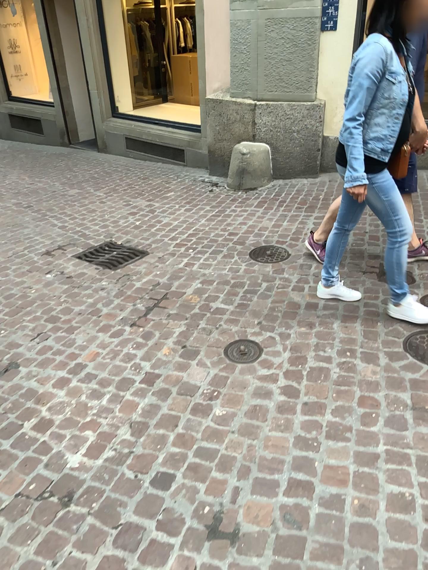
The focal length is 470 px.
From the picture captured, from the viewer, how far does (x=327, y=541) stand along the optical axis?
1.52 m

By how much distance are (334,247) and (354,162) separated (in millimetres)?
677

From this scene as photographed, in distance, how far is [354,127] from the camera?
213 cm

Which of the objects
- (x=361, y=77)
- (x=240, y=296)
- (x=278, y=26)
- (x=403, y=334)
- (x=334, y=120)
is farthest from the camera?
(x=334, y=120)

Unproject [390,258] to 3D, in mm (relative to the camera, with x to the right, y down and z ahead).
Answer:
(893, -104, 2395)

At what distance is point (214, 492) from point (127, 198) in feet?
12.1

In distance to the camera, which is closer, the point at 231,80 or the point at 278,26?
the point at 278,26

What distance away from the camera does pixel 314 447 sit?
6.10 feet

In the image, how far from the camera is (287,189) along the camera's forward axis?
461 cm

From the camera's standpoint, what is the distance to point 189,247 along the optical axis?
12.1ft

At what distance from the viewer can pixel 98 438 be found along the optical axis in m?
2.00

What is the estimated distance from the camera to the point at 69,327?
2.80 meters

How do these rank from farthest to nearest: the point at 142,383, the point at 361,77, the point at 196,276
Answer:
the point at 196,276
the point at 142,383
the point at 361,77

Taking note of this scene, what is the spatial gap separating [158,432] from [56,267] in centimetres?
197

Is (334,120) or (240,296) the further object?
(334,120)

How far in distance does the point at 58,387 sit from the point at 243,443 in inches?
38.3

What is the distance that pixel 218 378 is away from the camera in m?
2.29

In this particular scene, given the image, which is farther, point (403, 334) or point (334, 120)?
point (334, 120)

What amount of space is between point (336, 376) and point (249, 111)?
130 inches

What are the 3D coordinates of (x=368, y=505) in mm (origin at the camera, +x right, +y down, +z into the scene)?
(527, 773, 1618)

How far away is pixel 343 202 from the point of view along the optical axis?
8.11ft

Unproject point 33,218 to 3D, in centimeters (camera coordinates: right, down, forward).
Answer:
(-174, -59, 459)

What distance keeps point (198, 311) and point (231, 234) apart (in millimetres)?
1158
